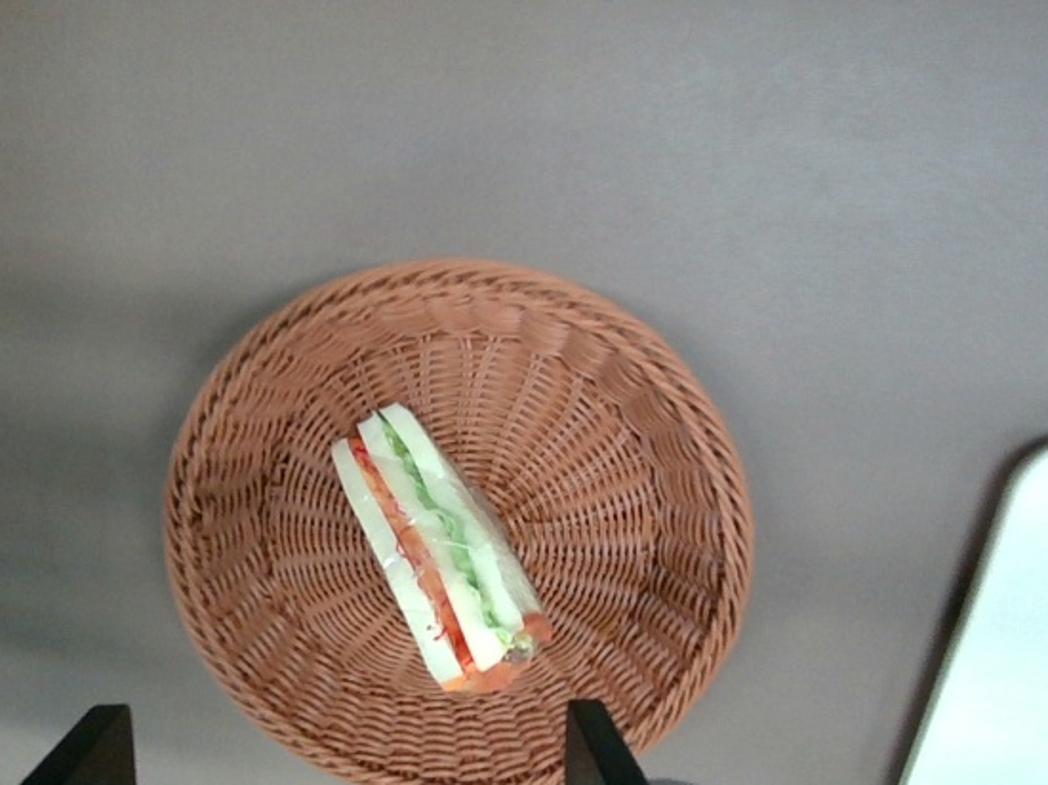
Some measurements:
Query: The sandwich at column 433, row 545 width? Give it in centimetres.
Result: 5.9 centimetres.
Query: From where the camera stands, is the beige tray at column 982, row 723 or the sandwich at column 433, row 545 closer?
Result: The sandwich.
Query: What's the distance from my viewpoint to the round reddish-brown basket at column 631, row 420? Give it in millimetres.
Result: 380 millimetres.
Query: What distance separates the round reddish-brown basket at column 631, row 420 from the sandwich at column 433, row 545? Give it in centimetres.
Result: 12.9 centimetres.
